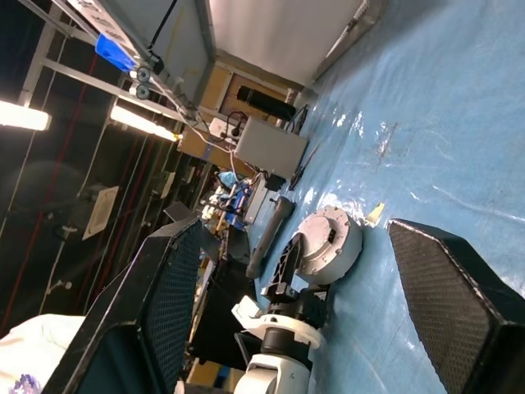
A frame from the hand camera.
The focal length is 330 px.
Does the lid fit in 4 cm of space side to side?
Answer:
No
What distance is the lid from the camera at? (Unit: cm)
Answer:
Roughly 33.5 cm from the viewpoint.
